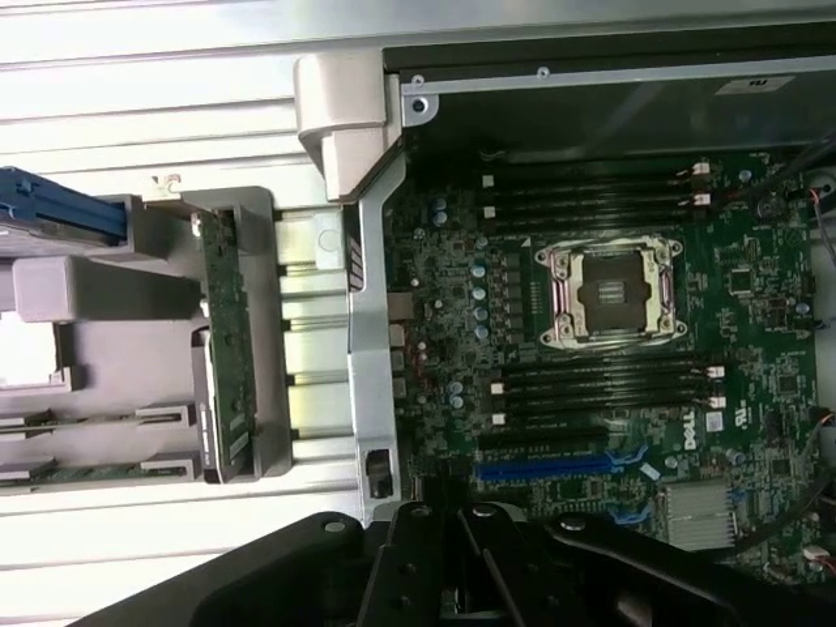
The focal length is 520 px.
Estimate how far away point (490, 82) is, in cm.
20.4
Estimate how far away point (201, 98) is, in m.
0.368
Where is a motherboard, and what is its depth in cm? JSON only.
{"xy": [602, 323], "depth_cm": 35.2}
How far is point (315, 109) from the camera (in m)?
0.203
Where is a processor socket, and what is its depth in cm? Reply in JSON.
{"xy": [610, 284], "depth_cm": 35.2}
